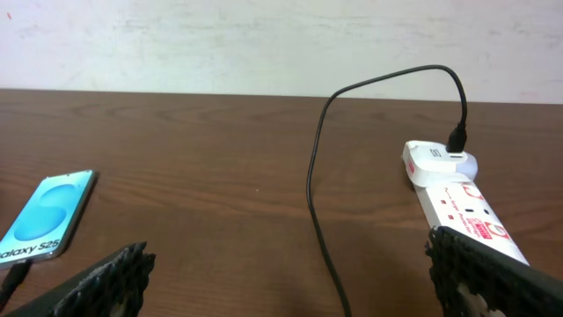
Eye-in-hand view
What's the horizontal offset of the phone at (36, 239) from the tool tip in this view? (in inches) Positive means right.
-10.2
